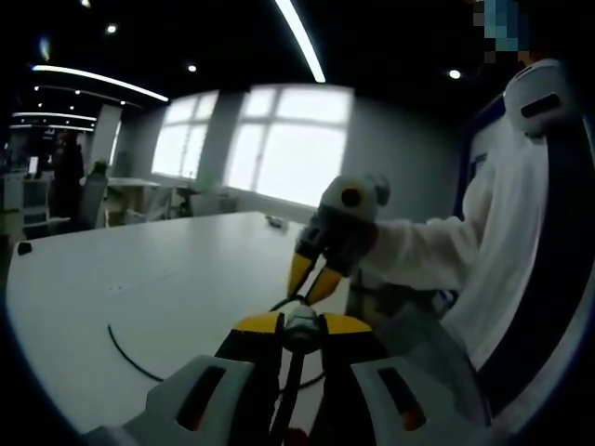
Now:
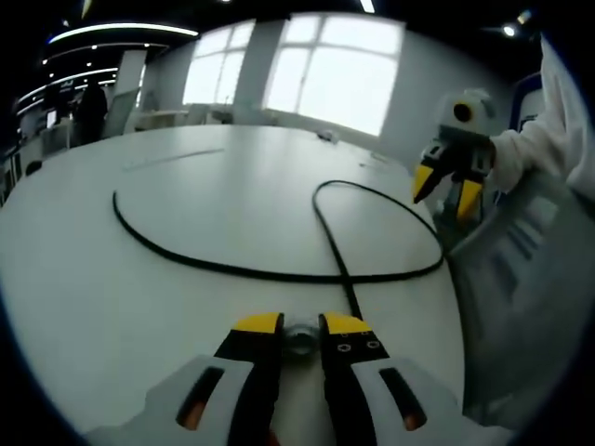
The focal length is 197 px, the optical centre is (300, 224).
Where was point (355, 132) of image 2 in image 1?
[309, 208]
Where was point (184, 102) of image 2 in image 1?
[153, 171]
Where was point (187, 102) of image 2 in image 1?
[155, 171]
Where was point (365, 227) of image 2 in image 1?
hidden
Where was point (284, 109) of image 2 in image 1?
[242, 187]
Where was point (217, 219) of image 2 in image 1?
[172, 355]
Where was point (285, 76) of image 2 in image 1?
[243, 154]
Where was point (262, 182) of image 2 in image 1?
[200, 318]
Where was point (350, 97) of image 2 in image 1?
[302, 173]
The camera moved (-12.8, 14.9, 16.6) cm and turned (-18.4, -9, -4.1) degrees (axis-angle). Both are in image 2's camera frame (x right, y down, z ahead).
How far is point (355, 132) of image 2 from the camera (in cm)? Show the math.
Same point in image 1: (309, 208)
Lens distortion: too large to triangulate
Depth: about 215.8 cm
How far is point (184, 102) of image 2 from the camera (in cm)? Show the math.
Same point in image 1: (153, 171)
Lens distortion: too large to triangulate
Depth: about 308.6 cm
